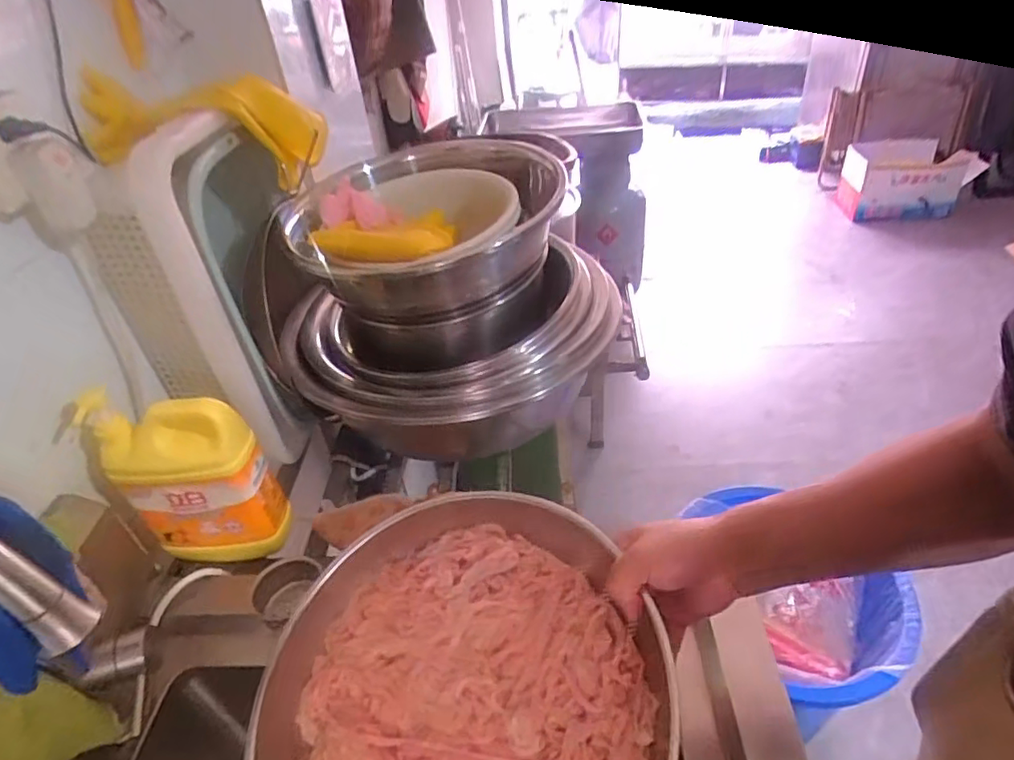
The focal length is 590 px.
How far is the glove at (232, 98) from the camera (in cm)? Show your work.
Edge pixels: (80, 104), (327, 139)
Actual size ≈ 30.7 cm
Apparent size = √((327 − 80)² + (139 − 104)²) = 249 px
Depth = focal length × actual size ÷ apparent size = 590 × 30.7 ÷ 249 = 72.7 cm
